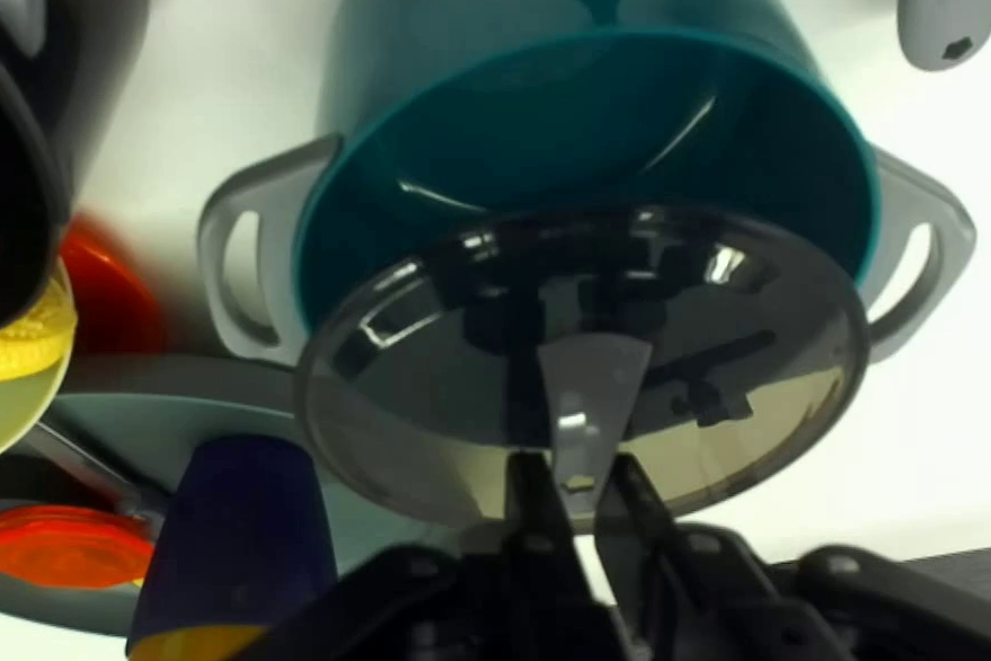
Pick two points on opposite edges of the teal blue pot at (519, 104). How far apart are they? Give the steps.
Actual size ~ 12.3 cm
Opposite edges: (228, 180), (923, 174)
Apparent size = sqrt((923 - 228)**2 + (180 - 174)**2) = 695 px
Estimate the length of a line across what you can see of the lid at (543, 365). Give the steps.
Actual size ~ 11.0 cm
Opposite edges: (297, 377), (867, 351)
Apparent size = sqrt((867 - 297)**2 + (377 - 351)**2) = 571 px
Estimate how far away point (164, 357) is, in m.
0.257
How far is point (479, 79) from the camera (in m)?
0.209
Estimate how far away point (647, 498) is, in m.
0.145
